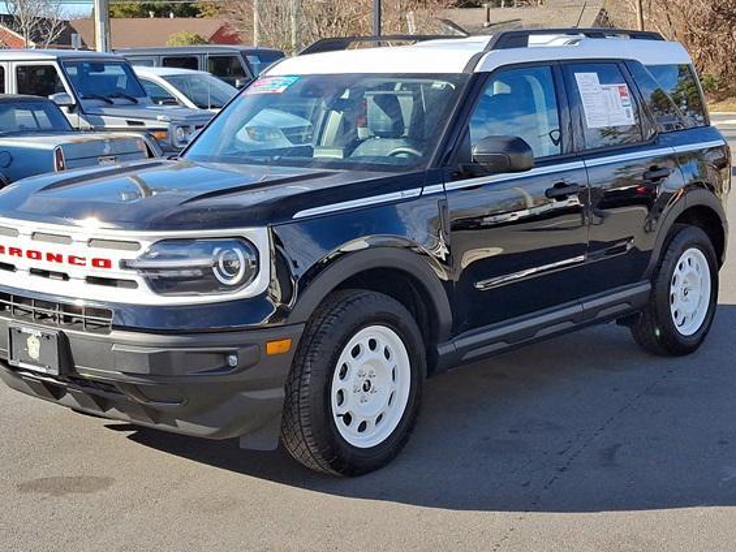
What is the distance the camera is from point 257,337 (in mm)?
4502

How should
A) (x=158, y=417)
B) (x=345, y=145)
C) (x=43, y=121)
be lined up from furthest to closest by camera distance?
(x=43, y=121), (x=345, y=145), (x=158, y=417)

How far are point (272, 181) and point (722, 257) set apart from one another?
3710 millimetres

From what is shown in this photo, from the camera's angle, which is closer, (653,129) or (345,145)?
(345,145)

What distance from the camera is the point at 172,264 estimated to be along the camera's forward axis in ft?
14.7

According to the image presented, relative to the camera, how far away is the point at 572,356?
23.7 feet

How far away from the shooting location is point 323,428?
4784mm

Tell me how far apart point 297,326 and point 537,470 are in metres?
1.38

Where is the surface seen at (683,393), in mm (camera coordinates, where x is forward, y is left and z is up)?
(6367, -1793, -671)

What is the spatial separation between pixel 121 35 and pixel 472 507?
220 feet

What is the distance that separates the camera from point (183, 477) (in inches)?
199

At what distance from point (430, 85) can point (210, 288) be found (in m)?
1.86

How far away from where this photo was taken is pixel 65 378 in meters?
4.70

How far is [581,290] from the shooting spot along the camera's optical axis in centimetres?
625

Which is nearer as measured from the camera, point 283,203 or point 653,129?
point 283,203

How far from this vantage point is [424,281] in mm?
5226

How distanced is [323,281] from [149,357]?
0.81 metres

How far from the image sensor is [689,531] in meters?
4.49

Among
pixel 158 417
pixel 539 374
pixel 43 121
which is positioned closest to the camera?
pixel 158 417

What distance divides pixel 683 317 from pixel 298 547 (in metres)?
3.74

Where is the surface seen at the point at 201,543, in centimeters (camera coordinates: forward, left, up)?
(434, 65, -104)

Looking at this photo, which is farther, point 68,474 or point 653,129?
point 653,129

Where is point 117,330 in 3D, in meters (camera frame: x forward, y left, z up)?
(4.52, 1.02, -0.22)
